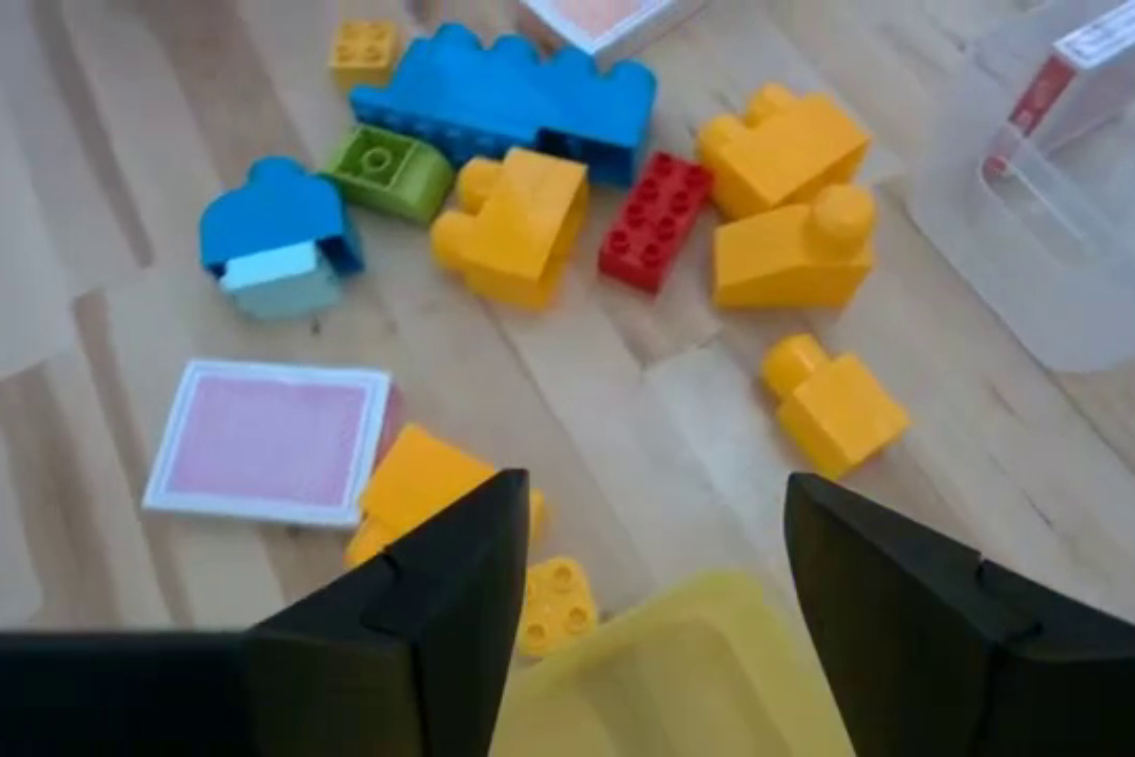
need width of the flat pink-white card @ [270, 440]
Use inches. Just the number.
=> 3.6
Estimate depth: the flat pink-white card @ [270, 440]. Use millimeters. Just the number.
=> 281
